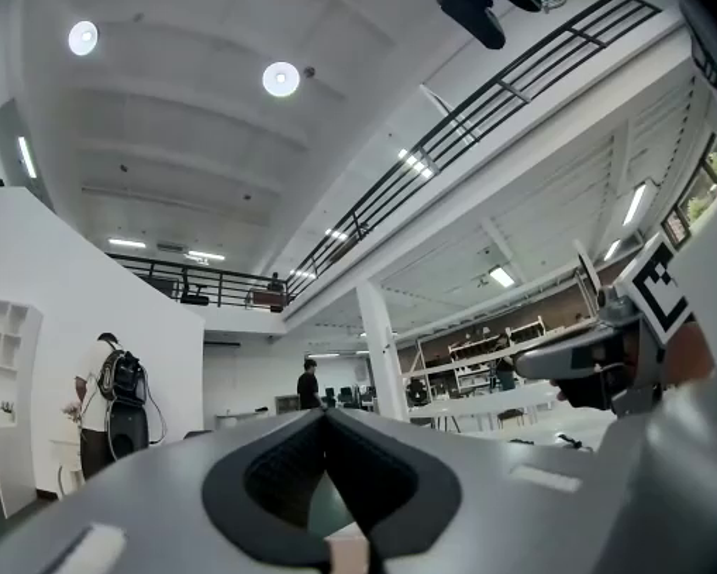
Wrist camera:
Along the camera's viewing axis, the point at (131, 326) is 4.7 ft out.
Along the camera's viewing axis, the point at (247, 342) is 15.5 ft out.
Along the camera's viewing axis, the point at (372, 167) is 18.6 ft out.
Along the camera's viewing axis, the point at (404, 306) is 15.6 ft out.
